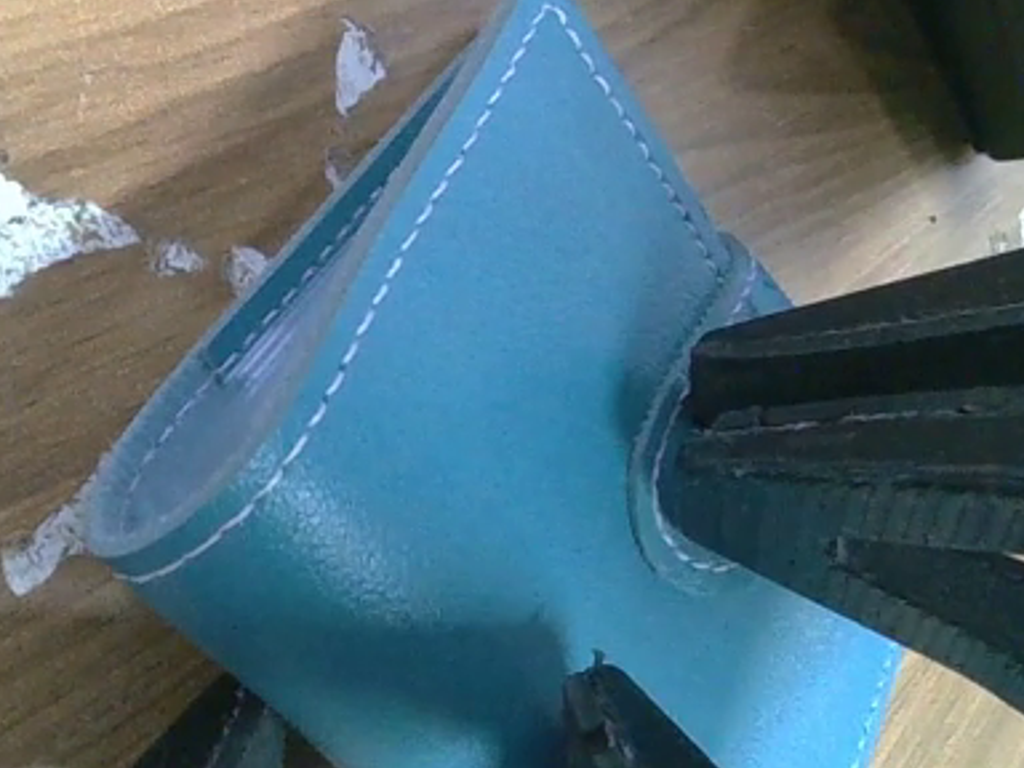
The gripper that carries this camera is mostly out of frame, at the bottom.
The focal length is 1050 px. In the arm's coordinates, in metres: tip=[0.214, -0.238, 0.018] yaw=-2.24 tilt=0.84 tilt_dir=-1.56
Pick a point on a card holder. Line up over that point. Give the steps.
Card holder: at (465, 380)
Spot straight below the gripper: (414, 738)
Error right in the picture ≈ -0.002 m
Error up in the picture ≈ 0.032 m
Picture right, in the arm's axes = (cos(yaw), sin(yaw)) = (cos(-2.24), sin(-2.24)) = (-0.620, -0.784)
Picture up, in the arm's axes = (-sin(yaw), cos(yaw)) = (0.784, -0.620)
Move = error right × picture right + error up × picture up = -0.002 × (-0.620, -0.784) + 0.032 × (0.784, -0.620) = (0.026, -0.018) m
New position = tip + move = (0.214, -0.238) + (0.026, -0.018) = (0.240, -0.256) m
Length of the move = √(0.026² + (-0.018)²) = 0.032 m
Lined up before the move (within 0.02 m)? 0.032 ≥ 0.02, so no
